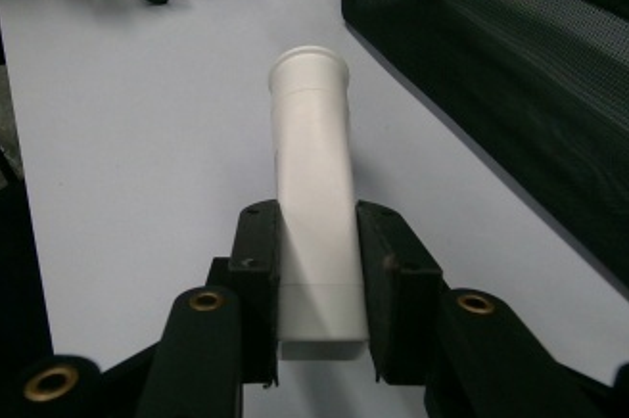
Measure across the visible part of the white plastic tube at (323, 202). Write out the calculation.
Real size: about 1.7 cm
Edges: (281, 204), (354, 202)
Apparent size = sqrt((354 - 281)^2 + (204 - 202)^2) = 73 px
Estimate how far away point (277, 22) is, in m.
0.227
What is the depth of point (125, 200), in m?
0.165
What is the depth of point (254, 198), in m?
0.160
